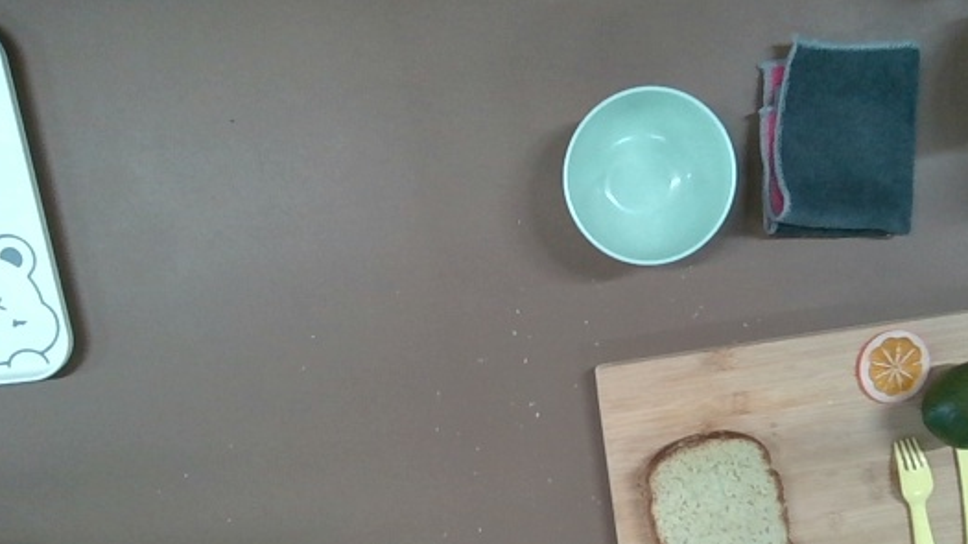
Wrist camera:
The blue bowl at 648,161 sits 52.3 centimetres from the camera.
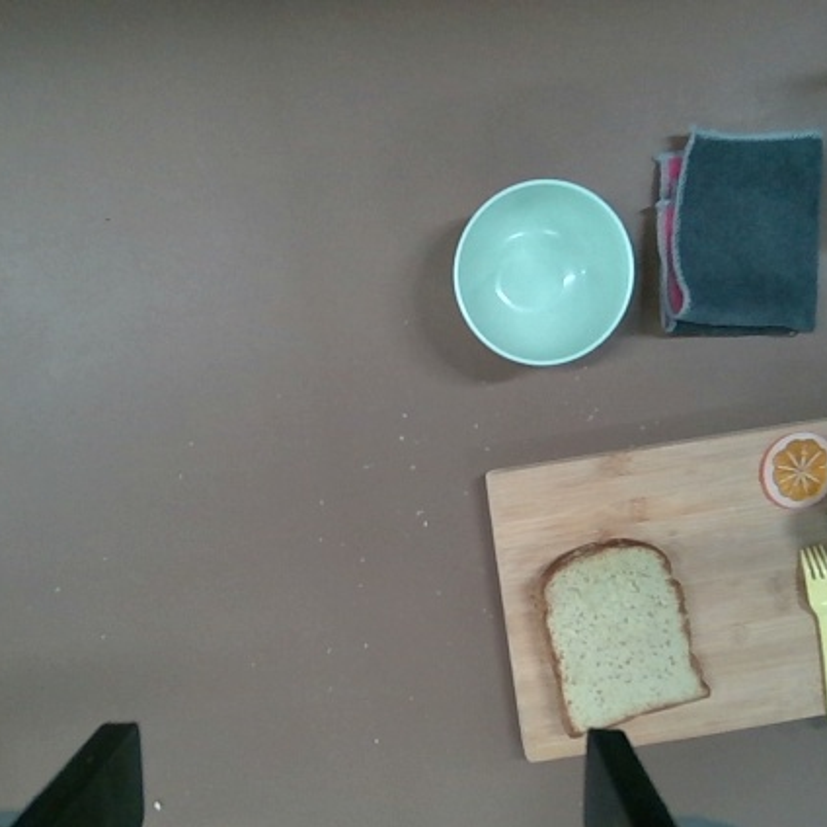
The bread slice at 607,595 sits 55.9 centimetres from the camera.
